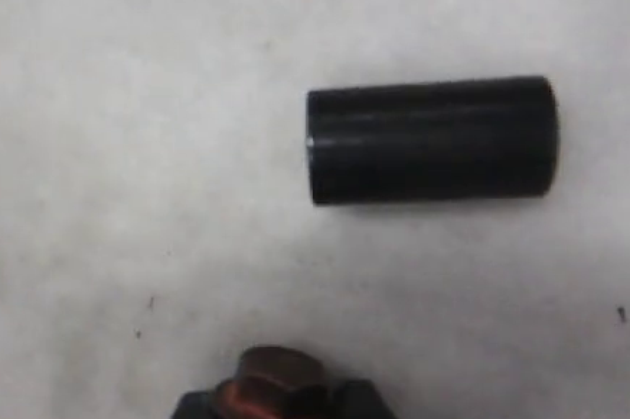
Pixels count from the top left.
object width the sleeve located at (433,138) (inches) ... 0.7
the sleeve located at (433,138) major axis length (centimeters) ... 3.5
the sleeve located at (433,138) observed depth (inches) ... 3.9
